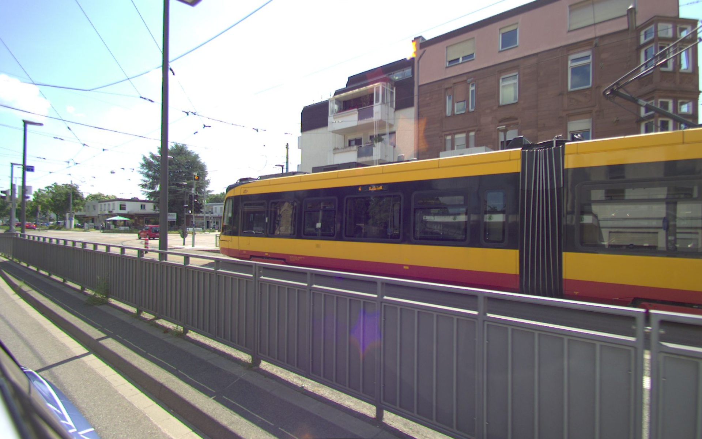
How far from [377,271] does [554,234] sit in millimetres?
4371

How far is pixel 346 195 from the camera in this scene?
10597 millimetres

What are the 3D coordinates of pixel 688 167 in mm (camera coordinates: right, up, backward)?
(5649, 810, -6015)

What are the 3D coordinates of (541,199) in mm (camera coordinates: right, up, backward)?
(4030, 385, -7514)

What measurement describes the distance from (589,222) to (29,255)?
1423cm

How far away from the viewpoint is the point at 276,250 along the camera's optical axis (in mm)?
12745

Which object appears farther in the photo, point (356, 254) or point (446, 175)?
point (356, 254)

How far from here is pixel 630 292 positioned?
6.39 meters

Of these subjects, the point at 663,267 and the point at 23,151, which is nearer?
the point at 663,267

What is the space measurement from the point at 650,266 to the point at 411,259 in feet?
15.3

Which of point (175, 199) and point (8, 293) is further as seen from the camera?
point (175, 199)

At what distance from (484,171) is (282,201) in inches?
273

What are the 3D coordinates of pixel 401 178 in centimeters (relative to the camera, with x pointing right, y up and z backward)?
(146, 102, -956)

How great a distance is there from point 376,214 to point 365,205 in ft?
3.76

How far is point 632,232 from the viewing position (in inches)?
262

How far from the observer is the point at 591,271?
266 inches

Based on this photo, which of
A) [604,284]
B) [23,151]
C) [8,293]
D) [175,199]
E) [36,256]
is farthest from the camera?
[175,199]

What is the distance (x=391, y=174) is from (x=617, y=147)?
192 inches

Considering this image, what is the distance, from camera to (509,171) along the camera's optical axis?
7.81 metres

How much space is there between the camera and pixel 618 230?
8288 mm

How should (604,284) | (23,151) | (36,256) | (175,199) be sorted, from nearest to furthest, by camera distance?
(604,284) < (36,256) < (23,151) < (175,199)

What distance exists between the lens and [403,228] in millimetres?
9547

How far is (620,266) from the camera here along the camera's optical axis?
6.49 metres
